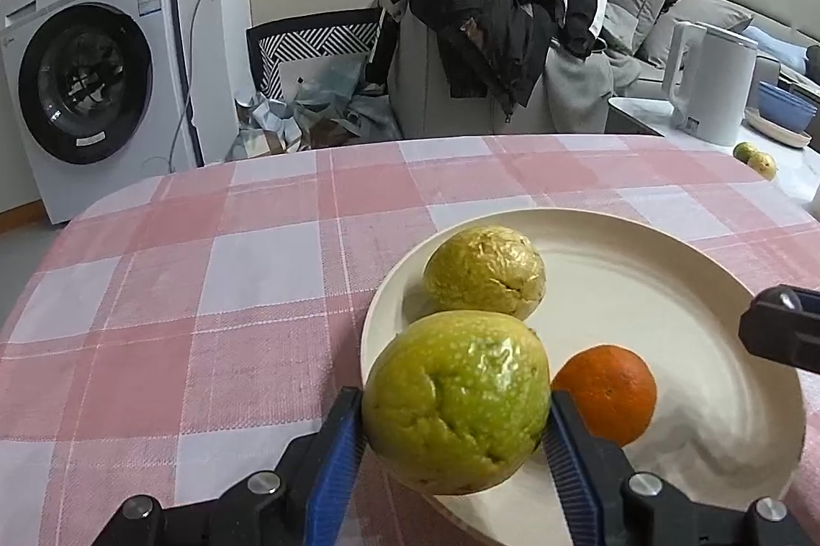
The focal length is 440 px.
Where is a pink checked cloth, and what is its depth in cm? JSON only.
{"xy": [179, 337], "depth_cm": 19.6}
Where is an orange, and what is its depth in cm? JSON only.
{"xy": [604, 394], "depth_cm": 14.3}
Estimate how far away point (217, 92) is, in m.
1.045
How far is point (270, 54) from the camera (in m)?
1.414
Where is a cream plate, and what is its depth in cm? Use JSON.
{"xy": [697, 322], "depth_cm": 21.4}
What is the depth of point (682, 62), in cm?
67.7
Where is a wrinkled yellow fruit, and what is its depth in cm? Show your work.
Pixel: (485, 272)
Endpoints: (427, 263), (546, 277)
Size in the image = sqrt((546 - 427)**2 + (277 - 263)**2) = 120 px
True size ~ 5.1 cm
Depth = focal length * true size / size in the image = 440 * 5.1 / 120 = 18.7 cm
